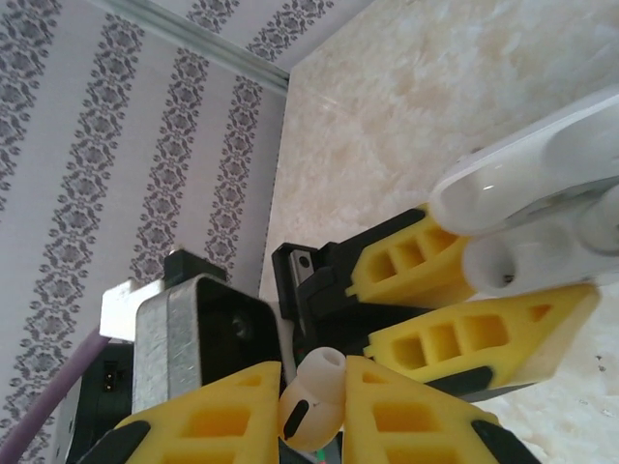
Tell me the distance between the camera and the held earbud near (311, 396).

8.1 centimeters

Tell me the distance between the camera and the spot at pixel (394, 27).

58.7 centimeters

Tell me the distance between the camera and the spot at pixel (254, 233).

85.0 centimeters

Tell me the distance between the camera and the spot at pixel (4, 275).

58.9 centimeters

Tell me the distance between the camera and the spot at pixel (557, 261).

9.8 centimeters

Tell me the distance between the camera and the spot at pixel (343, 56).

69.2 centimeters

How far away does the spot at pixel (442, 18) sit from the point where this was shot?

50.5 centimeters

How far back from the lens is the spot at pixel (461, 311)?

11.4 centimeters

